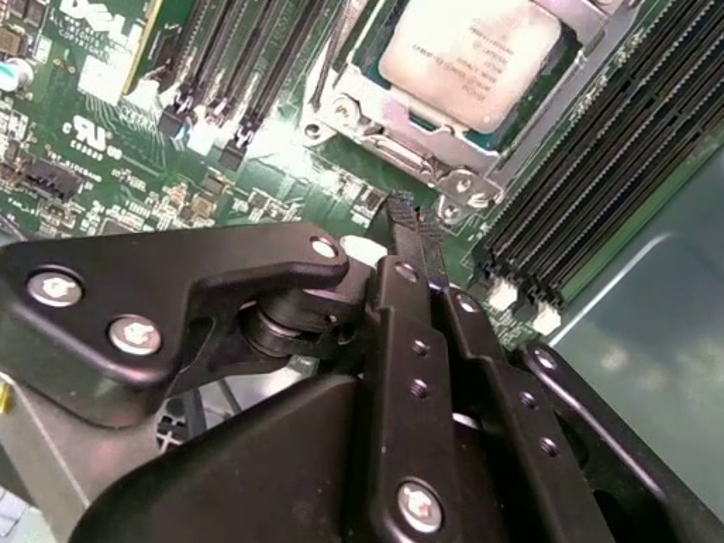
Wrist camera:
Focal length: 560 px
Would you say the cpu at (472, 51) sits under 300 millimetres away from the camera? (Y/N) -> Y
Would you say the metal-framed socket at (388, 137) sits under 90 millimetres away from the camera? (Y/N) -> N
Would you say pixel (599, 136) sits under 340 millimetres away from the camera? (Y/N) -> Y
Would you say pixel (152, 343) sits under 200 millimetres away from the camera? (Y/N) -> Y
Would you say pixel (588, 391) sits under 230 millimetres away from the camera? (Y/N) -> Y
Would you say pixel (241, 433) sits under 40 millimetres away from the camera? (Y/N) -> N
